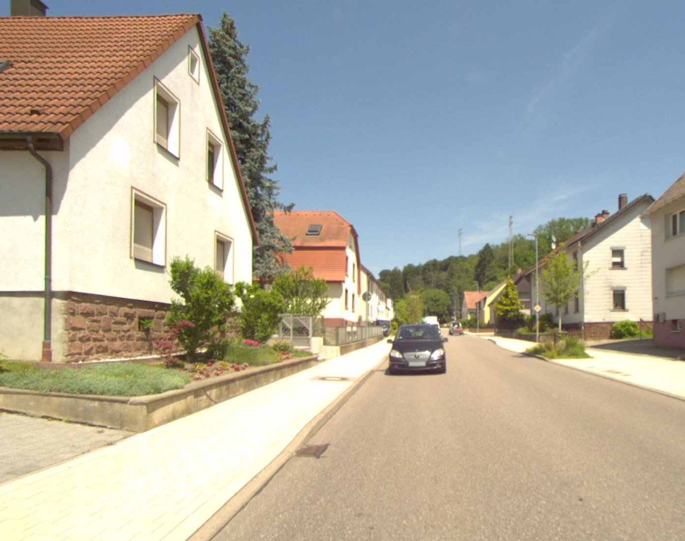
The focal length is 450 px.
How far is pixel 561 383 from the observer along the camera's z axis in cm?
1084

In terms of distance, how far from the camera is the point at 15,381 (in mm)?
7350

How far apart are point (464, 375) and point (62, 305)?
9933 millimetres

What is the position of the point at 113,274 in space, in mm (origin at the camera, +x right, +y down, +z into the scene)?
(-4356, 174, 9688)

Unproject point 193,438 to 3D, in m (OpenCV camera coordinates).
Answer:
(-1.98, 2.32, 6.26)

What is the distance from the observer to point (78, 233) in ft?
29.2

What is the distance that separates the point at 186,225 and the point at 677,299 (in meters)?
20.5

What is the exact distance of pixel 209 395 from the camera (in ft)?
25.2

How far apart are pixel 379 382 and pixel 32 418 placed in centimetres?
825

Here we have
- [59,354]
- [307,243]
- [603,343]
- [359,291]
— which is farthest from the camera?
[359,291]

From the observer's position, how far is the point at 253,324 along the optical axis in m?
13.4

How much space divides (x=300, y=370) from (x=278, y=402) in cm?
424

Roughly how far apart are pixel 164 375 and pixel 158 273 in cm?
357

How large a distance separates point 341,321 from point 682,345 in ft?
76.4

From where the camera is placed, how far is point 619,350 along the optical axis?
19581 millimetres

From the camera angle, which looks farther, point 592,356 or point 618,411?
point 592,356

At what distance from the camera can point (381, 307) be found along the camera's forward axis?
7102 cm

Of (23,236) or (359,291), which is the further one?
(359,291)

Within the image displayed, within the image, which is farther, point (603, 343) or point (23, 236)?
point (603, 343)

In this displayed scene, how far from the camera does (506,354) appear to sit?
21.1 metres

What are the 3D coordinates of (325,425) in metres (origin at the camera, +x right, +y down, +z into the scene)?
(-0.25, 2.52, 7.16)

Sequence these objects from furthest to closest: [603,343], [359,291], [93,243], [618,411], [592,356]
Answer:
[359,291] > [603,343] > [592,356] > [93,243] > [618,411]

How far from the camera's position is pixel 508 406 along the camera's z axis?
26.5 feet
